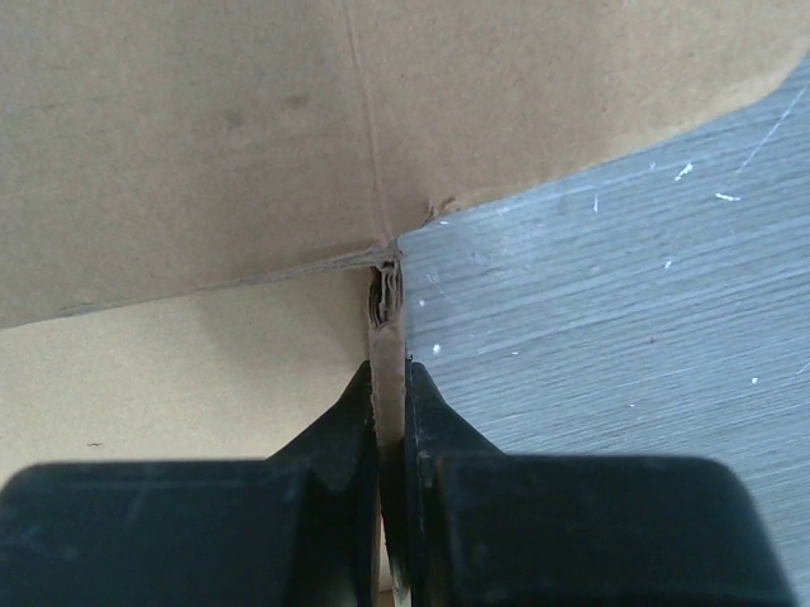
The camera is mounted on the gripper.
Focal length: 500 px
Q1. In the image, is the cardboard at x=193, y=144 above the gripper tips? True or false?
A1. True.

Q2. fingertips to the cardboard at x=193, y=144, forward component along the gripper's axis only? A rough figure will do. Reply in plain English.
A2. The fingertips would draw level with the cardboard at x=193, y=144 after a forward move of 2cm.

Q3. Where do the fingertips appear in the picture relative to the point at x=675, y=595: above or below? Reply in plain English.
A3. The fingertips appear above the point at x=675, y=595 in the picture.

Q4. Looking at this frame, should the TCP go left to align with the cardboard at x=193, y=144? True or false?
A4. true

